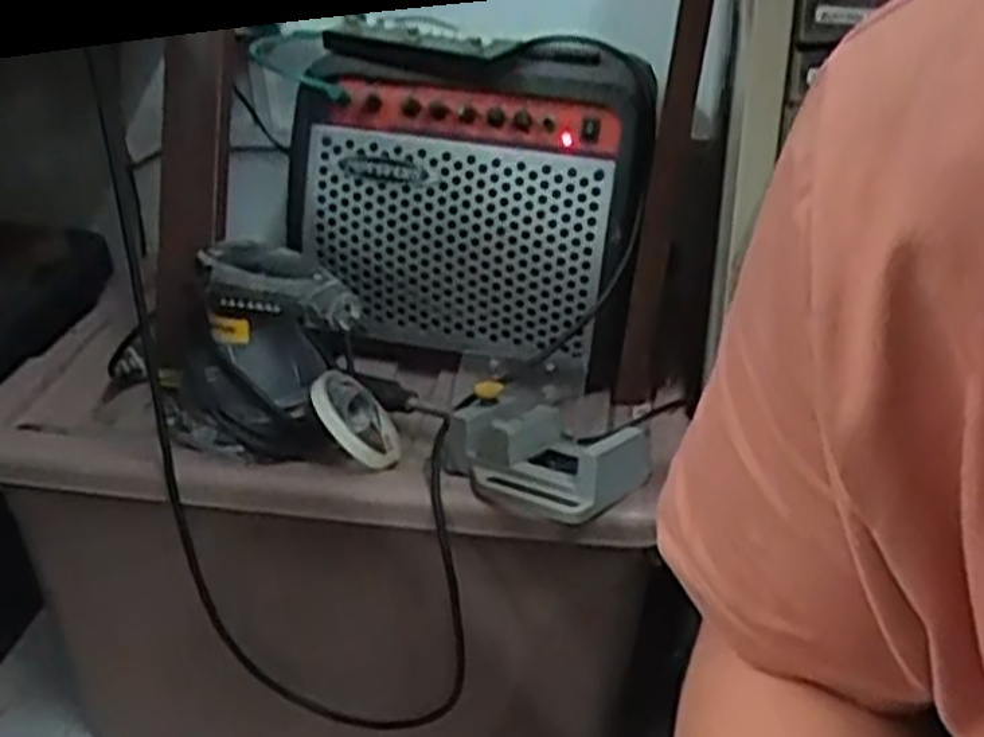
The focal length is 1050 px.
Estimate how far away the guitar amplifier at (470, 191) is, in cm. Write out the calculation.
Edges: (286, 212), (639, 212)
Physical span ≈ 30.3 cm
Span in pixels = 639 - 286 = 353 px
Depth = focal length * physical span / span in pixels = 1050 * 30.3 / 353 = 90.1 cm
